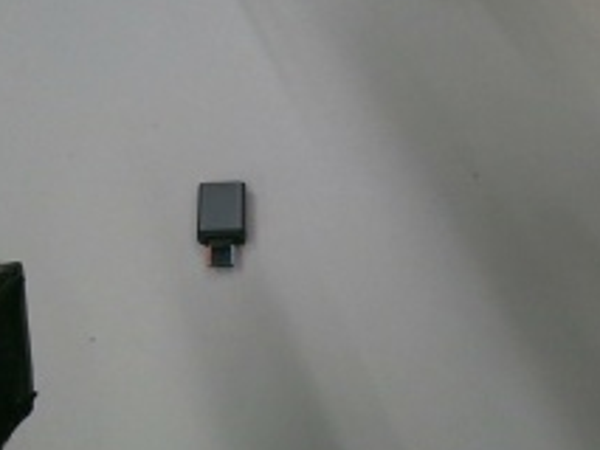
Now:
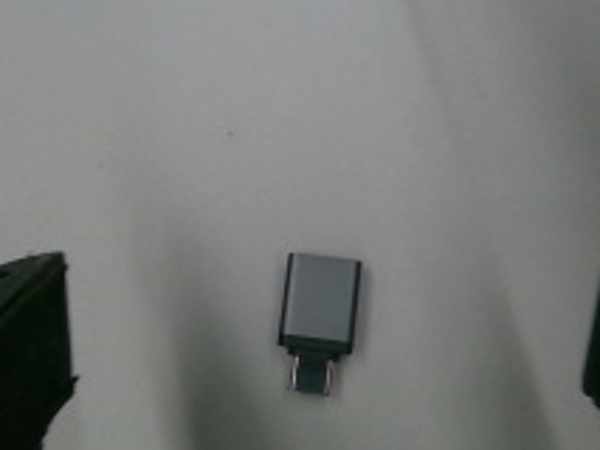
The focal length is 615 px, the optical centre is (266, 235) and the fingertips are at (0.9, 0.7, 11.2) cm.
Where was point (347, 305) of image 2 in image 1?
[239, 208]
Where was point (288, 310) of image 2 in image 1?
[201, 218]
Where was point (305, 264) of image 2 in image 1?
[209, 189]
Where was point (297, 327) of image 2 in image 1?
[207, 226]
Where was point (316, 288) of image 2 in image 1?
[218, 201]
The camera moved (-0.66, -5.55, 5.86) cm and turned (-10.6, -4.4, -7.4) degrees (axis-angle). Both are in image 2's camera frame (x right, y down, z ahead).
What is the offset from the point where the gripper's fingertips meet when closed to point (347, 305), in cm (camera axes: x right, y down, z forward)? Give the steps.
Same point in image 1: (239, 208)
Lens distortion: small
Corrected for the turn = (239, 208) rotated by (10.6, 4.4, 7.4) degrees = (297, 92)
Parallax in y = 92 − 305 = -213 px
Pixels from centre = 92 − 235 = -143 px
Depth = (focal length × move down − pixels from centre × move ahead) / parallax = (615 × (-5.55) − (-143) × 5.86) / (-213) = (-3413.25 − (-837.98)) / (-213) = -2575.27 / (-213) = 12.1 cm
Right of the camera = (x − centre x) × depth / focal length = (347 − 266) × 12.1 / 615 = 1.6 cm
Down from the camera = (y − centre y) × depth / focal length = (305 − 235) × 12.1 / 615 = 1.4 cm
Offset = (right, down, depth) − fingertips = (1.6, 1.4, 12.1) − (0.9, 0.7, 11.2) = (0.7, 0.7, 0.9) cm
Would closing now pinch that exact spot? maybe
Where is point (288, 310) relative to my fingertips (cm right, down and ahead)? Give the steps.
Same point in image 1: (201, 218)
Lens distortion: small
Corrected for the turn = (201, 218) rotated by (10.6, 4.4, 7.4) degrees = (258, 97)
Parallax in y = 97 − 310 = -213 px
Pixels from centre = 97 − 235 = -138 px
Depth = (focal length × move down − pixels from centre × move ahead) / parallax = (615 × (-5.55) − (-138) × 5.86) / (-213) = (-3413.25 − (-808.68)) / (-213) = -2604.57 / (-213) = 12.2 cm
Right of the camera = (x − centre x) × depth / focal length = (288 − 266) × 12.2 / 615 = 0.4 cm
Down from the camera = (y − centre y) × depth / focal length = (310 − 235) × 12.2 / 615 = 1.5 cm
Offset = (right, down, depth) − fingertips = (0.4, 1.5, 12.2) − (0.9, 0.7, 11.2) = (-0.5, 0.8, 1.0) cm
Would closing now pinch that exact spot? maybe
